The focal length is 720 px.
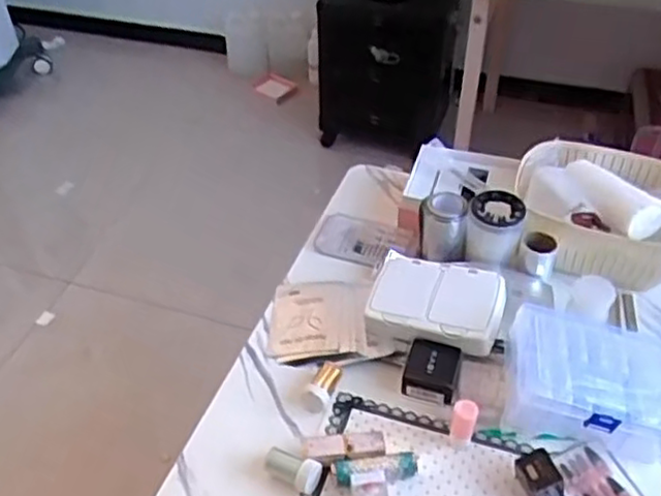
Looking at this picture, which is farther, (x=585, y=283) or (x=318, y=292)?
(x=318, y=292)

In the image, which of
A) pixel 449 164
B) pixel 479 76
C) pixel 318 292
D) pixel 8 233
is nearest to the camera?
pixel 318 292

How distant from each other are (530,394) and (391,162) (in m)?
1.800

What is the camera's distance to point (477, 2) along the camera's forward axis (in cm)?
177.1

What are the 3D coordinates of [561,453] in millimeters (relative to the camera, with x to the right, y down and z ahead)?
(224, 199, 704)

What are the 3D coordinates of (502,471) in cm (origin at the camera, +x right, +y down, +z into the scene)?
(16.5, 21.4, 69.5)

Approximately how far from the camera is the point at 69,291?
6.064 feet

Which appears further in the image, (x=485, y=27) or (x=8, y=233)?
(x=8, y=233)

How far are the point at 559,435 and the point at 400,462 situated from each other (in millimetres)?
162

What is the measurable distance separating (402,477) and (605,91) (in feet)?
7.206

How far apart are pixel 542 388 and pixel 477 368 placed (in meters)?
0.105

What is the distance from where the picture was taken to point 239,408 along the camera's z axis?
75.2cm

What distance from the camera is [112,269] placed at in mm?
2241

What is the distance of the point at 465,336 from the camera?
29.31 inches

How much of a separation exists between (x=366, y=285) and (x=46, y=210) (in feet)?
5.483

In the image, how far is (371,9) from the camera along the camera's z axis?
2017 mm

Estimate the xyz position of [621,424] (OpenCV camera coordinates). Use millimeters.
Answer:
(267, 162, 669)

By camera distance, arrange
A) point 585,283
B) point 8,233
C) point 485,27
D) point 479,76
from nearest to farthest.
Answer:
point 585,283
point 485,27
point 8,233
point 479,76

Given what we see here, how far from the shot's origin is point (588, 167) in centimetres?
89.6

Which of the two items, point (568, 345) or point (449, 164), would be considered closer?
point (568, 345)

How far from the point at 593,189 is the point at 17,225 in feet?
6.040

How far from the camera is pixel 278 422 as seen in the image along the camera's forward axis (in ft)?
2.422

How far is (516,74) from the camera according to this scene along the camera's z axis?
8.171ft
